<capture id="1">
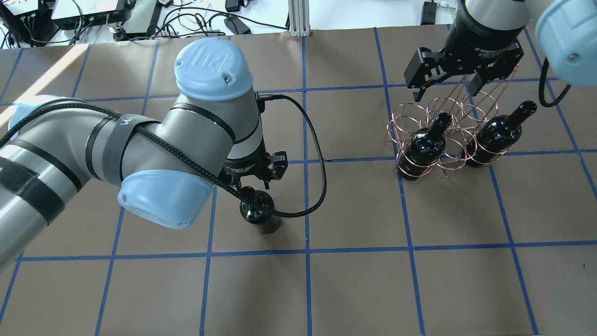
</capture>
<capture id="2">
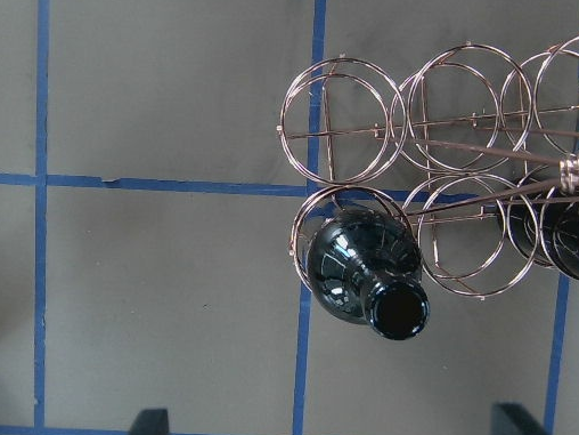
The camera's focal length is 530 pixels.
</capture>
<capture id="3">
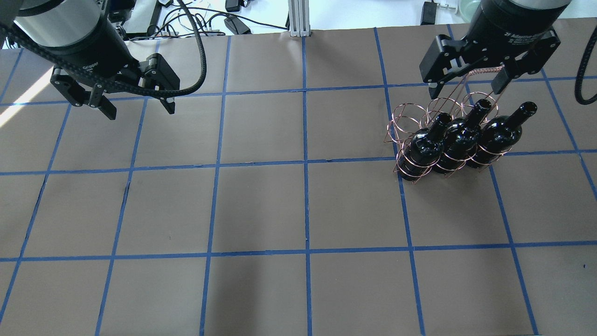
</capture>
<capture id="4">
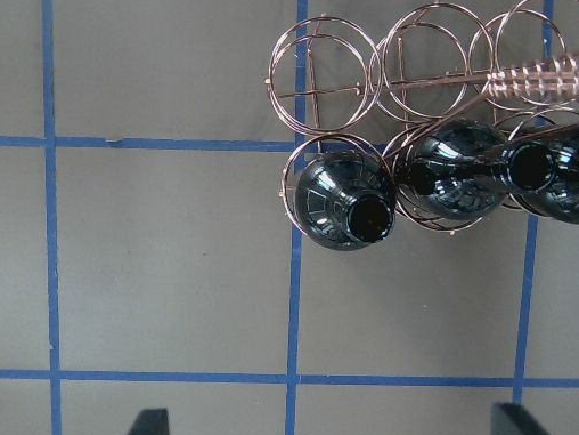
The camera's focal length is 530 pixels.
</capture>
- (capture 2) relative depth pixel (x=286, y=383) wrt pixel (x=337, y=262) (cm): 18
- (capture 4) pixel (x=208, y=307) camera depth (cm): 54
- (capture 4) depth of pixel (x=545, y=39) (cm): 51
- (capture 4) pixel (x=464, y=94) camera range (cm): 51
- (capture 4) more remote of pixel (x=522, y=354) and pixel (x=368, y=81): pixel (x=522, y=354)
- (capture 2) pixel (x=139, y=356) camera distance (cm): 49
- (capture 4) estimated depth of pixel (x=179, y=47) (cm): 51
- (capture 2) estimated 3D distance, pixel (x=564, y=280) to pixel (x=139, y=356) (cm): 40
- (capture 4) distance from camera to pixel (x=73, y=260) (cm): 53
